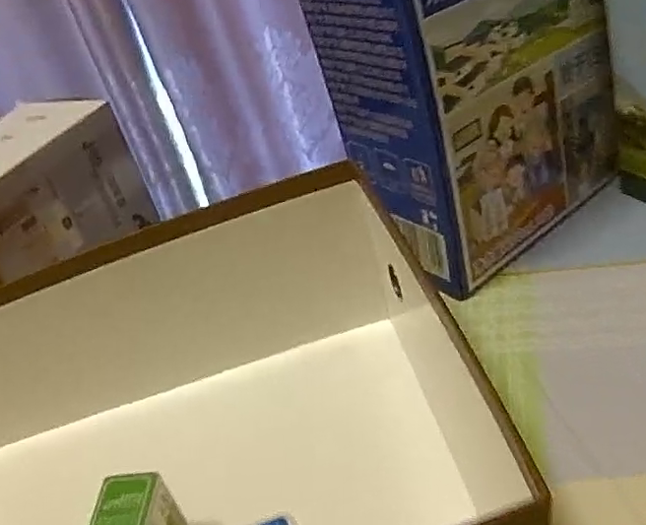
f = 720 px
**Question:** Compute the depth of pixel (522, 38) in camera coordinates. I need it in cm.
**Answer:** It's roughly 43 cm from the lens.

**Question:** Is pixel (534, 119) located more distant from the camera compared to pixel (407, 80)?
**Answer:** Yes

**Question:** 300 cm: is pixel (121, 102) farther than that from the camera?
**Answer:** No

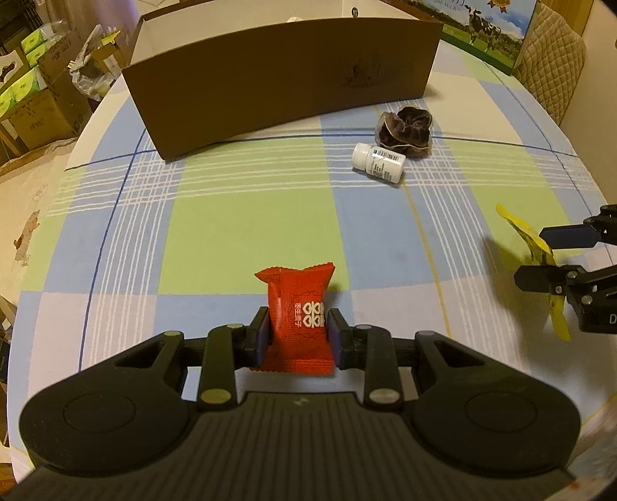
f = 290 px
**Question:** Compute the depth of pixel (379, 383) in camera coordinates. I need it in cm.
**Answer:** It's roughly 7 cm from the lens.

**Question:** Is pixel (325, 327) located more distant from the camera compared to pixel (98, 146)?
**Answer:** No

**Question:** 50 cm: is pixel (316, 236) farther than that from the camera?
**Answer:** No

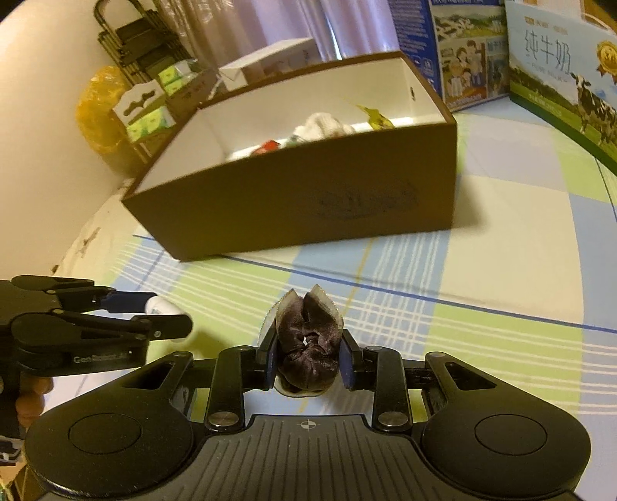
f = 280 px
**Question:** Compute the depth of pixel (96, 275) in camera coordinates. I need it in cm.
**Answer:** It's roughly 94 cm from the lens.

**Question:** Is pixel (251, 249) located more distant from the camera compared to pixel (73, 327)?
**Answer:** Yes

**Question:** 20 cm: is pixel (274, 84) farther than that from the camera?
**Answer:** Yes

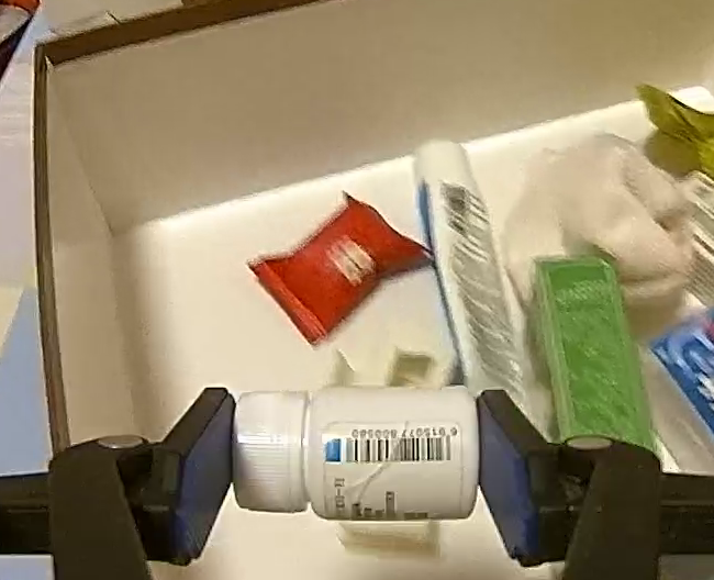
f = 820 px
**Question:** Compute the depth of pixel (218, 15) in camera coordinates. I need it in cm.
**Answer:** It's roughly 31 cm from the lens.

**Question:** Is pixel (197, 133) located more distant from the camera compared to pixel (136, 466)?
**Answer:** Yes

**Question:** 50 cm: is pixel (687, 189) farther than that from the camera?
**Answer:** No

